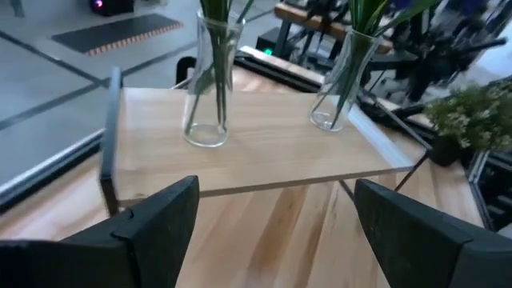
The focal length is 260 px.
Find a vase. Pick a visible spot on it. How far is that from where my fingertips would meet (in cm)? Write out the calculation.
Where the fingertips would meet: at (281, 191), depth: about 11.0 cm
Vase: at (337, 94), depth: about 37.2 cm
Forward = object depth - fingertip depth = 37.2 - 11.0 = 26.2 cm
Right of the fingertips: about 10.4 cm
Down from the fingertips: about -9.3 cm
Distance = sqrt(forward^2 + right^2 + down^2) = sqrt(26.2^2 + 10.4^2 + (-9.3)^2) = 29.7 cm
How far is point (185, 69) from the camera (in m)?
0.721
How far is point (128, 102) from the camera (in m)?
0.342
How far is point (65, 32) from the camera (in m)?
2.503
